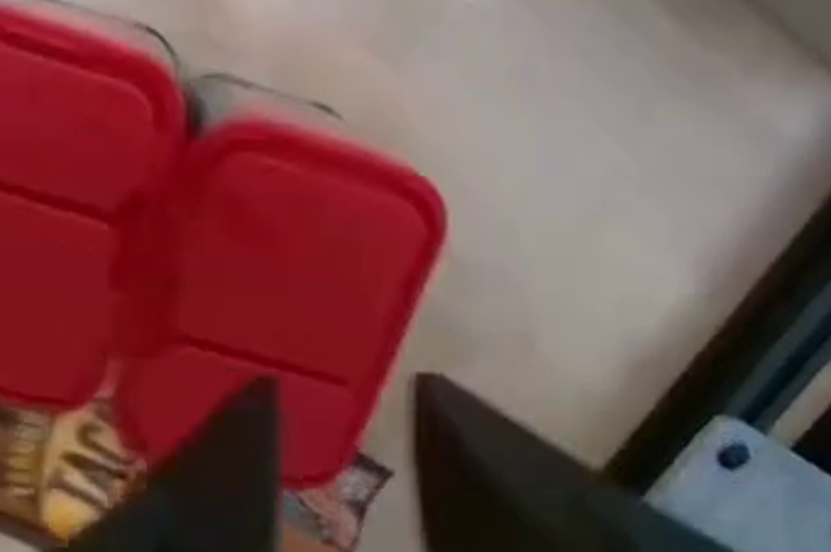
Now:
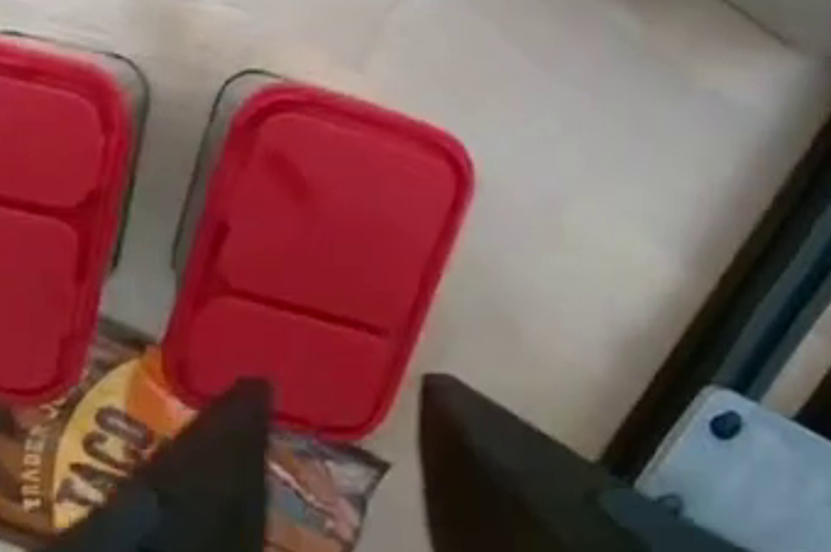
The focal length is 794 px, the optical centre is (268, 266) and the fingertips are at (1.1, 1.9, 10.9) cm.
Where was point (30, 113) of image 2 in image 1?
[79, 103]
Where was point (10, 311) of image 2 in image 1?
[38, 315]
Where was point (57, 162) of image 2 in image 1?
[103, 158]
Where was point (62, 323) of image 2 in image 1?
[96, 332]
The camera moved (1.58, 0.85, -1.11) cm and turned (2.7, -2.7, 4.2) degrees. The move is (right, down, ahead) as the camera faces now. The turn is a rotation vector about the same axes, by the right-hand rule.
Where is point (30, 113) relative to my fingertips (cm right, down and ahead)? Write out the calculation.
Match in image 1: (79, 103)
Lens distortion: small
Corrected for the turn = (79, 103) rotated by (-2.7, 2.7, -4.2) degrees = (110, 156)
Shift in x = 110 - 30 = 80 px
Pixels from centre = 110 - 268 = -158 px
Depth = (focal length * move right - pixels from centre * move ahead) / shift = (794 * 1.58 - (-158) * (-1.11)) / 80 = (1254.52 - 175.38) / 80 = 1079.14 / 80 = 13.5 cm
Right of the camera = (x - centre x) * depth / focal length = (30 - 268) * 13.5 / 794 = -4.0 cm
Down from the camera = (y - centre y) * depth / focal length = (113 - 266) * 13.5 / 794 = -2.6 cm
Offset = (right, down, depth) - fingertips = (-4.0, -2.6, 13.5) - (1.1, 1.9, 10.9) = (-5.1, -4.5, 2.6) cm
Between the fingers? no
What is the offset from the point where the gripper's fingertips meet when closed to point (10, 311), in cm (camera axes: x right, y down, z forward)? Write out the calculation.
Match in image 1: (38, 315)
Lens distortion: small
Corrected for the turn = (38, 315) rotated by (-2.7, 2.7, -4.2) degrees = (83, 367)
Shift in x = 83 - 10 = 73 px
Pixels from centre = 83 - 268 = -185 px
Depth = (focal length * move right - pixels from centre * move ahead) / shift = (794 * 1.58 - (-185) * (-1.11)) / 73 = (1254.52 - 205.35) / 73 = 1049.17 / 73 = 14.4 cm
Right of the camera = (x - centre x) * depth / focal length = (10 - 268) * 14.4 / 794 = -4.7 cm
Down from the camera = (y - centre y) * depth / focal length = (311 - 266) * 14.4 / 794 = 0.8 cm
Offset = (right, down, depth) - fingertips = (-4.7, 0.8, 14.4) - (1.1, 1.9, 10.9) = (-5.8, -1.1, 3.5) cm
Between the fingers? no
